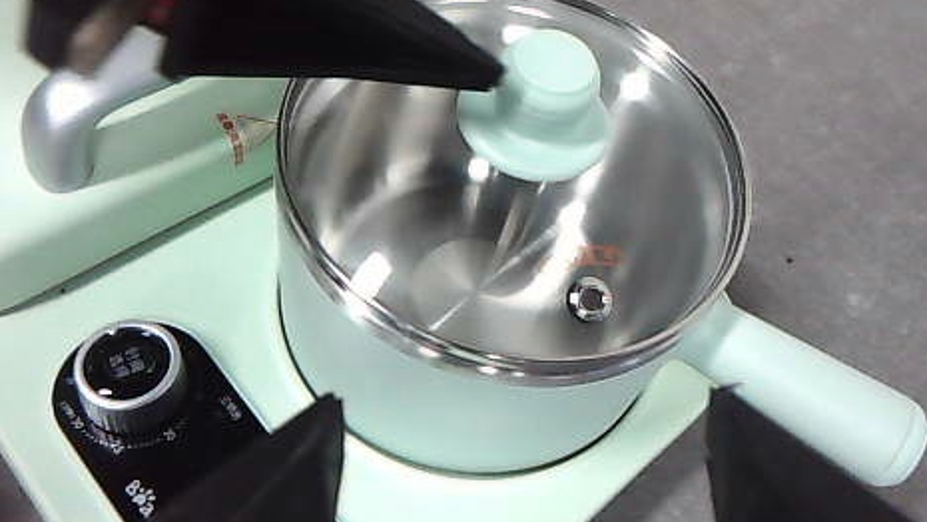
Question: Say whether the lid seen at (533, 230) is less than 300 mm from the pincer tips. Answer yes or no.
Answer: yes

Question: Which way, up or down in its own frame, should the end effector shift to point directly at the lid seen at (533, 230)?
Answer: down

